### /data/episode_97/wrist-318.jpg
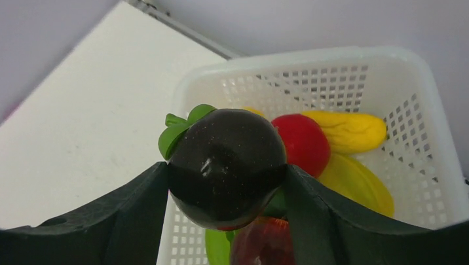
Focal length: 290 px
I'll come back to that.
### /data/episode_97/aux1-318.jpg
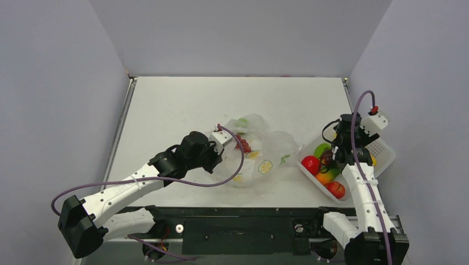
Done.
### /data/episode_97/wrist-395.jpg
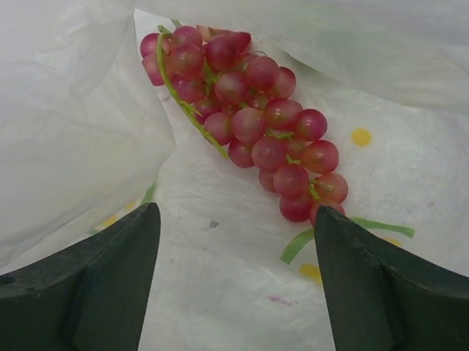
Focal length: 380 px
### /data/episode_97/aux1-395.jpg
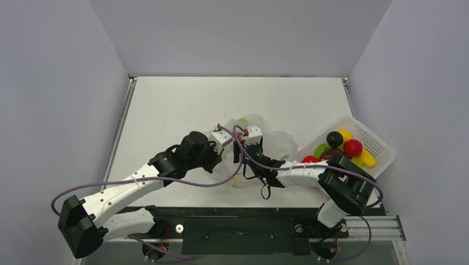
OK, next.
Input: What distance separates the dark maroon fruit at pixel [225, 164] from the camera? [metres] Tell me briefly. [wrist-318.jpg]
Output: Depth: 0.124 m.
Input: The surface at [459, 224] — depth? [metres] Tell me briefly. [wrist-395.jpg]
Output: Approximately 0.199 m.
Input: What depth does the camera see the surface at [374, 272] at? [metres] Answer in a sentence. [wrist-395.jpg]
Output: Its depth is about 0.085 m.
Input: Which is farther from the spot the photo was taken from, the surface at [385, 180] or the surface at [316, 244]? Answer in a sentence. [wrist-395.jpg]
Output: The surface at [385, 180] lies farther out.
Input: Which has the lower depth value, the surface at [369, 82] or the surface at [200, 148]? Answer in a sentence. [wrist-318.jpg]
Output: The surface at [200, 148] is the nearer one.
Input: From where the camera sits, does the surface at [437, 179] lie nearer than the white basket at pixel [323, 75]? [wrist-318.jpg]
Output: Yep
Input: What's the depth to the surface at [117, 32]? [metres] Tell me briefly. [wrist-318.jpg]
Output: Somewhere near 0.547 m.
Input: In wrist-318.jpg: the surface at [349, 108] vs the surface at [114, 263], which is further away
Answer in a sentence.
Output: The farther one is the surface at [349, 108].
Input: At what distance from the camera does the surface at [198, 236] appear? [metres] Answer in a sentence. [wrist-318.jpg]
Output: It's roughly 0.308 m from the lens.
